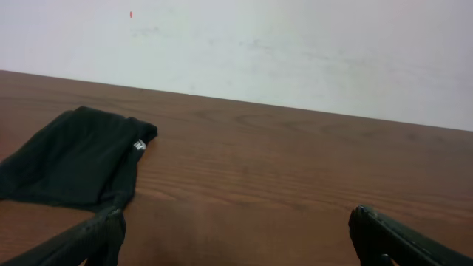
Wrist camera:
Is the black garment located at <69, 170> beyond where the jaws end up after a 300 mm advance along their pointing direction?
Nope
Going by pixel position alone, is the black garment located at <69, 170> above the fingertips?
Yep
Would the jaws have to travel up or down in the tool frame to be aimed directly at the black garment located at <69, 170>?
Down
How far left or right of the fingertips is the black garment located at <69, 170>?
Left: 0.211 m
